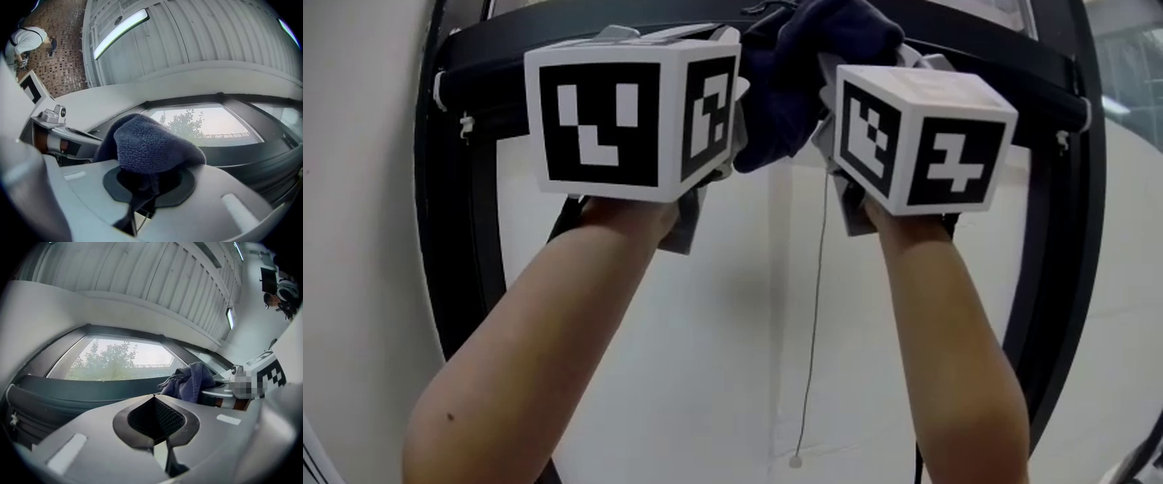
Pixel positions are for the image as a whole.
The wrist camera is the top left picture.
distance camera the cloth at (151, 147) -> 59 millimeters.
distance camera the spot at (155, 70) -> 1029 millimeters.
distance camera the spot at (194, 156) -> 67 millimeters.
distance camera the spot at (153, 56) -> 934 millimeters.
